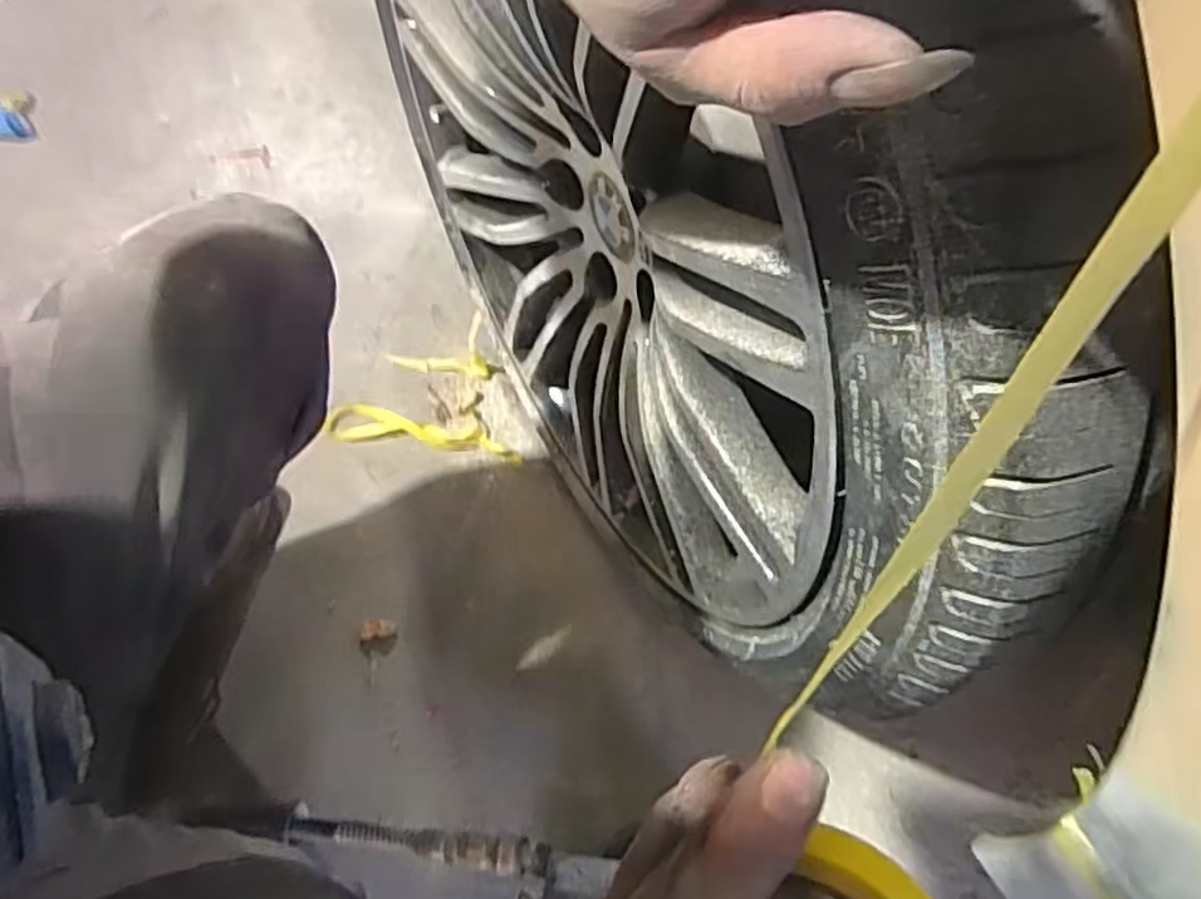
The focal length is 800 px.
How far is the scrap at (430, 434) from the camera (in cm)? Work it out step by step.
Edge pixels: (323, 429), (518, 453)
Real size: about 19.7 cm
Size in pixels = sqrt((518 - 323)^2 + (453 - 429)^2) = 196 px
Distance from the camera = focal length * real size / size in pixels = 800 * 19.7 / 196 = 80.4 cm
